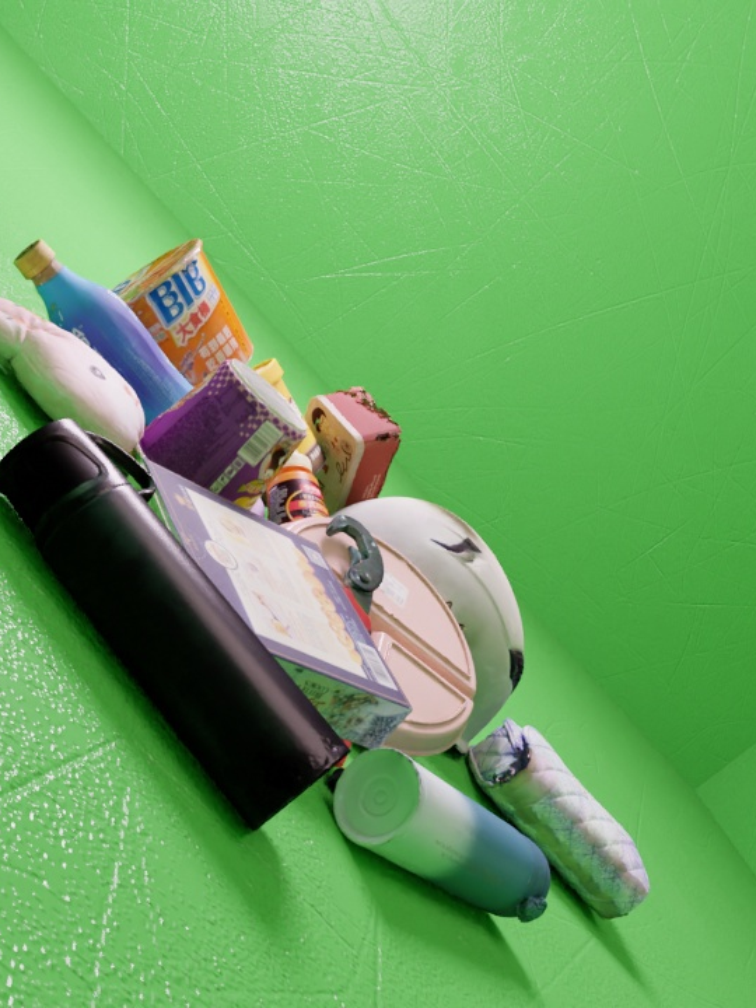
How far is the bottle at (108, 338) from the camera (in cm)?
105.0
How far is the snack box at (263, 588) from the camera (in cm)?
86.6
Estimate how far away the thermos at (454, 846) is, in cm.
87.6
